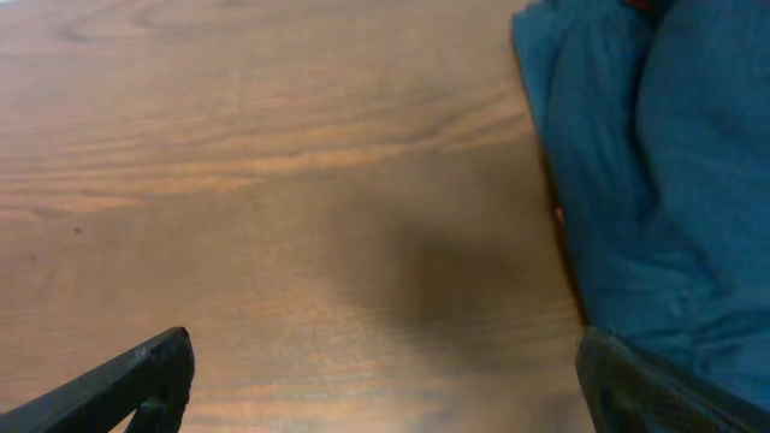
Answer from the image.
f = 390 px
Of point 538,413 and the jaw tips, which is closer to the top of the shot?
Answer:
the jaw tips
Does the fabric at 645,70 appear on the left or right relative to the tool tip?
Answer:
right
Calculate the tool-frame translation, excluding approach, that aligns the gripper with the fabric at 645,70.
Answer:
18.4 centimetres right, 5.1 centimetres up
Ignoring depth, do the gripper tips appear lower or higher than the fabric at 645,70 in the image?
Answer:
lower
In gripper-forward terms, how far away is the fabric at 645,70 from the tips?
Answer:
about 21.9 centimetres
